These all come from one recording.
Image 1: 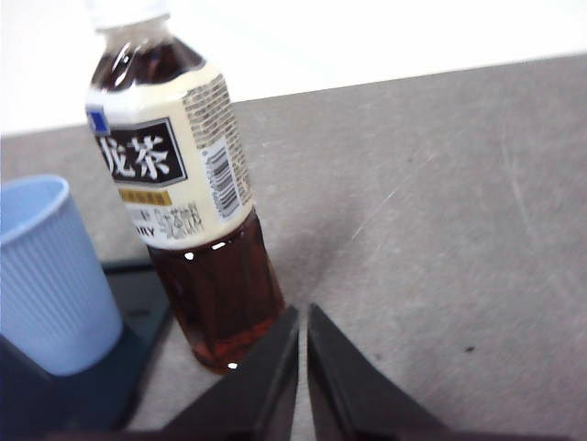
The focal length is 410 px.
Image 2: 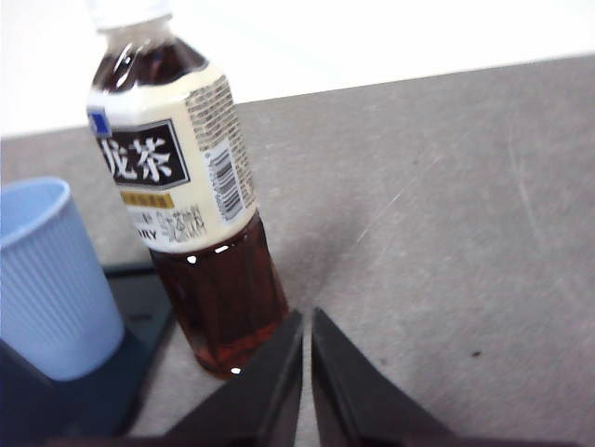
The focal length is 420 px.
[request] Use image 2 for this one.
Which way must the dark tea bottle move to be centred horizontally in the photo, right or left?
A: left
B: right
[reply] B
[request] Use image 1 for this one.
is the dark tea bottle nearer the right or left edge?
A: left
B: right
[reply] A
